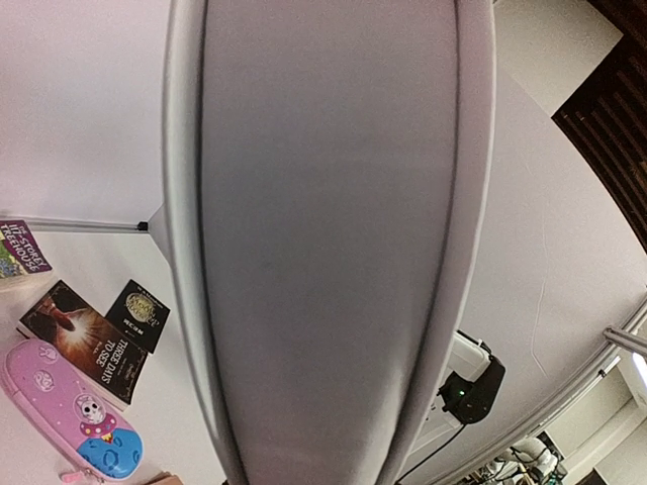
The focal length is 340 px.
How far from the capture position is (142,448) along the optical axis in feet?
1.206

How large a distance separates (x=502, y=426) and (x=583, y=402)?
434.6 centimetres

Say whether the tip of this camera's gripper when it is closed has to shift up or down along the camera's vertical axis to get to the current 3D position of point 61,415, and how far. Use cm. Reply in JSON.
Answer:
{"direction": "down", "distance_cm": 17.0}

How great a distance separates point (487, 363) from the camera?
47.8 cm

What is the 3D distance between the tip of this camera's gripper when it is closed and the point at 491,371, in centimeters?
50.6

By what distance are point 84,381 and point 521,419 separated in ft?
2.997

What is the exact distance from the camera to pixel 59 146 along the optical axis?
0.470 meters

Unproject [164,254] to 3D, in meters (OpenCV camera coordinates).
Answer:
(-0.402, 0.048, 0.858)

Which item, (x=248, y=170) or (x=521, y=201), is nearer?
(x=248, y=170)

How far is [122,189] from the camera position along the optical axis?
708 mm

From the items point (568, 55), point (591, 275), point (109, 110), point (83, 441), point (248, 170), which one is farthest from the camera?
point (568, 55)

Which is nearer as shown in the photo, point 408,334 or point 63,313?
point 408,334

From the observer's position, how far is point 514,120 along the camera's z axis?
679 mm

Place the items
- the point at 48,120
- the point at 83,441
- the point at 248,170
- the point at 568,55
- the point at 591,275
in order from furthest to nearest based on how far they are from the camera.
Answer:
the point at 568,55
the point at 591,275
the point at 48,120
the point at 83,441
the point at 248,170

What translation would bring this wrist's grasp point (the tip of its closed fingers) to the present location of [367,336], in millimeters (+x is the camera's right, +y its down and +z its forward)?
(12, -28, -16)

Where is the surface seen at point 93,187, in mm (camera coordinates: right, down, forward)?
(-468, -103, 621)

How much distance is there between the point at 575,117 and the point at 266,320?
2624 mm

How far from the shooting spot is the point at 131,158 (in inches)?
25.55

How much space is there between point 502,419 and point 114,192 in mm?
1070

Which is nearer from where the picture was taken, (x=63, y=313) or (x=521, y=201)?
(x=63, y=313)

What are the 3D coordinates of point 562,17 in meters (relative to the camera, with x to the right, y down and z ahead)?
(1.084, -0.956, 1.020)

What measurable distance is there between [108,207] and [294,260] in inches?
31.71

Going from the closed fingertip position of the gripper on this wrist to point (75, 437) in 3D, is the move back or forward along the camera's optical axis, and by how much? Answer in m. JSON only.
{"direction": "forward", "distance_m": 0.207}

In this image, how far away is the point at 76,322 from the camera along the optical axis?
0.459 meters

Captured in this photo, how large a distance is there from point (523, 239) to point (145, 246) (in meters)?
0.908

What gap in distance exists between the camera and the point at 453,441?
0.700 meters

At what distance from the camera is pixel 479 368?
0.477 metres
